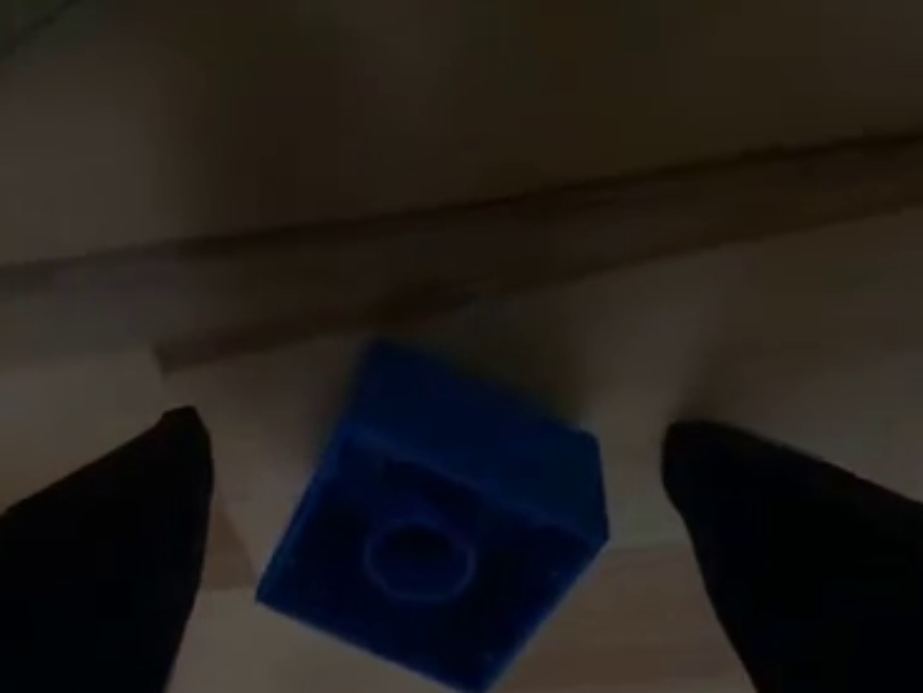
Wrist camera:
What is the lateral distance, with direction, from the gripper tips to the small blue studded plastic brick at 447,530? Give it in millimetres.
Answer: 3 mm to the left
